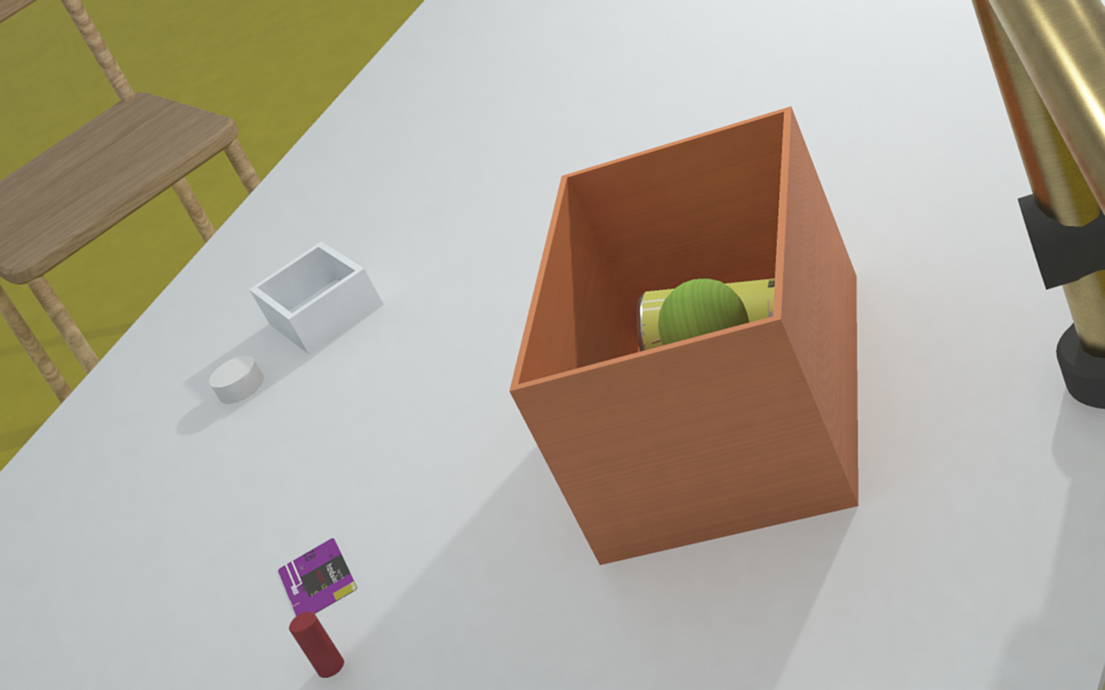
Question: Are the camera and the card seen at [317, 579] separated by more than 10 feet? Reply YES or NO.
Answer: NO

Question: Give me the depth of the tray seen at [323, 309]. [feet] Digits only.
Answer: 6.1

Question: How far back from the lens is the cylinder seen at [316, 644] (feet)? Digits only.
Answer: 4.6

